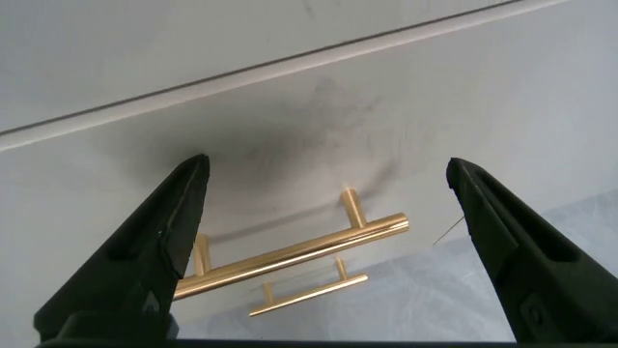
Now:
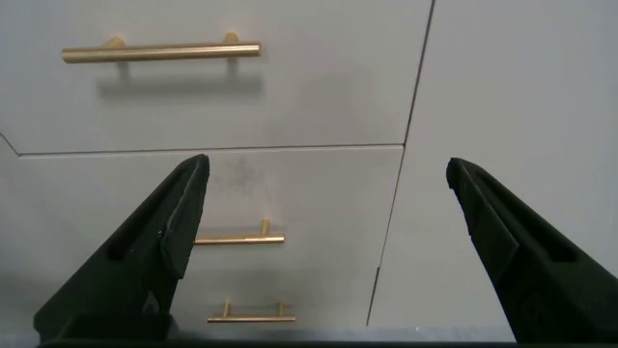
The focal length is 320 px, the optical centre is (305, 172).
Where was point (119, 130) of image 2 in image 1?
out of view
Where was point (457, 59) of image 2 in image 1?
out of view
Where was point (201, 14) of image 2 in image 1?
out of view
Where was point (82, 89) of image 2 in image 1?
out of view
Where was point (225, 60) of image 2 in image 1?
out of view
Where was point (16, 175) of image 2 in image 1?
out of view
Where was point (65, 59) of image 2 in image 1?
out of view
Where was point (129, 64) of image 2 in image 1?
out of view
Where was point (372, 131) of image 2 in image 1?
out of view
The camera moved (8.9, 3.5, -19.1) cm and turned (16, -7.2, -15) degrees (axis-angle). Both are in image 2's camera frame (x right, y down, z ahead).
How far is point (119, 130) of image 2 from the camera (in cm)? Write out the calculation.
Same point in image 1: out of view, so can't triangulate
Depth ~ 32.4 cm
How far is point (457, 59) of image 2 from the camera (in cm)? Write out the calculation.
Same point in image 1: out of view, so can't triangulate
Depth ~ 29.5 cm
